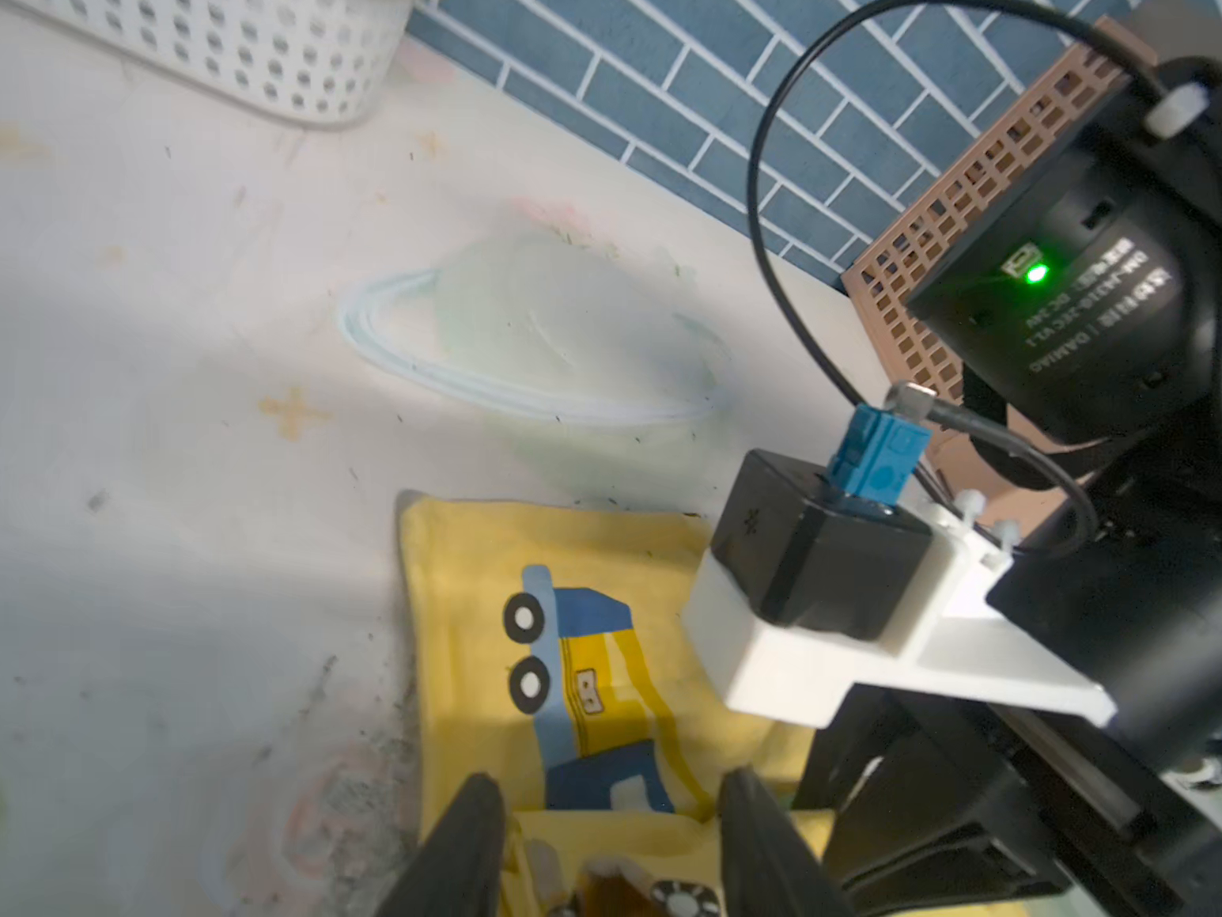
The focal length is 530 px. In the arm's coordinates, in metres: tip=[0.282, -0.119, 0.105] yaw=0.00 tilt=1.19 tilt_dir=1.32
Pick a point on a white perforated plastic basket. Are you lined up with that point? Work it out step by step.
White perforated plastic basket: pixel (286, 38)
Going straight down, the gripper lands at: (442, 824)
Offset right in the picture ~ -0.135 m
Offset up in the picture ~ 0.268 m
Picture right, in the arm's axes = (cos(yaw), sin(yaw)) = (cos(0.00), sin(0.00)) = (1.000, 0.000)
Picture up, in the arm's axes = (-sin(yaw), cos(yaw)) = (0.000, 1.000)
Move = offset right * picture right + offset up * picture up = -0.135 * (1.000, 0.000) + 0.268 * (0.000, 1.000) = (-0.135, 0.268) m
Goal = tip + move = (0.282, -0.119) + (-0.135, 0.268) = (0.147, 0.149) m
Distance to move = sqrt((-0.135)**2 + 0.268**2) = 0.300 m
Lined up (within 0.02 m)? 0.300 >= 0.02, so no
